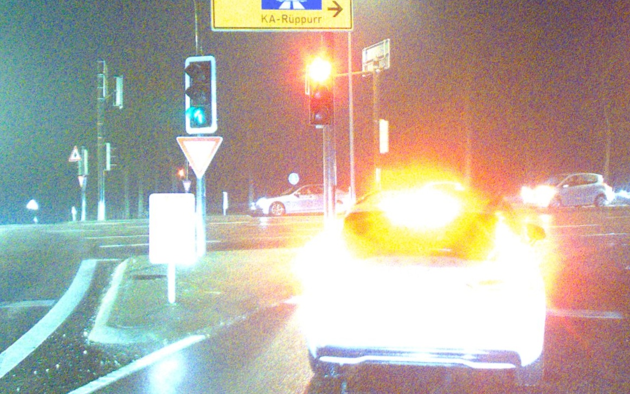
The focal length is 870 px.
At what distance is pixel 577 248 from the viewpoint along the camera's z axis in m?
17.9

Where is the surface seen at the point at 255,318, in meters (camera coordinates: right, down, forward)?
(-0.66, 1.31, 9.98)

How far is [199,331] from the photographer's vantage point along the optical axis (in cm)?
942

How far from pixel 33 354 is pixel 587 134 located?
53.3m

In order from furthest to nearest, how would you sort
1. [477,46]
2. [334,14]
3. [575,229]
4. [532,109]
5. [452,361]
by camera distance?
1. [532,109]
2. [477,46]
3. [575,229]
4. [334,14]
5. [452,361]

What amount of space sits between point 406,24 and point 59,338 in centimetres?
882

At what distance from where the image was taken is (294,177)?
51603 millimetres

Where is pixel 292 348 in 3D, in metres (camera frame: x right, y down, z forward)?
(-0.21, 1.35, 8.19)

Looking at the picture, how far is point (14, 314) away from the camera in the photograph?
1052cm

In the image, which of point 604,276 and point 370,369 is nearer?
point 370,369

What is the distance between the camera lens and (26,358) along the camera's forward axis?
7.92 m

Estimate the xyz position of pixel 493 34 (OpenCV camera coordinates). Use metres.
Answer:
(10.71, -9.31, 51.53)

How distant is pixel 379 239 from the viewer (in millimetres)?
6419

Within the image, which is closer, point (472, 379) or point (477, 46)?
point (472, 379)

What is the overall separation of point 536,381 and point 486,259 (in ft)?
3.42

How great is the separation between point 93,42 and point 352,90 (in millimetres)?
21877

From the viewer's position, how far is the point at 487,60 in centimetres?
5181

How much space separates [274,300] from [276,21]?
606 centimetres

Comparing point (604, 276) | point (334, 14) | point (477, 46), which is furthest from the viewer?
point (477, 46)

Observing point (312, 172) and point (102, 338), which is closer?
point (102, 338)

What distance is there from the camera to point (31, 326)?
9749 millimetres

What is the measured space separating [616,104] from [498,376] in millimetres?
54540

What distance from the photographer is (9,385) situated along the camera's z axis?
687 cm
